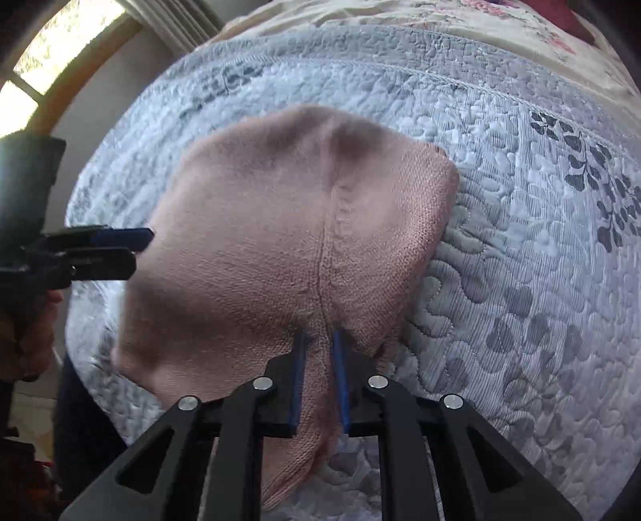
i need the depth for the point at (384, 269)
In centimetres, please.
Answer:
12.2
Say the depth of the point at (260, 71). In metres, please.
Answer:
0.318
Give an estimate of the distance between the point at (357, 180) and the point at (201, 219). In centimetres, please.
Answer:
10.2
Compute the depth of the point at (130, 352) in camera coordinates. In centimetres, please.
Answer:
14.6
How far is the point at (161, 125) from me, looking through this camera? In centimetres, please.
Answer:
35.1
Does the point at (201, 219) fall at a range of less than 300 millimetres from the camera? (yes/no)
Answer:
Yes.
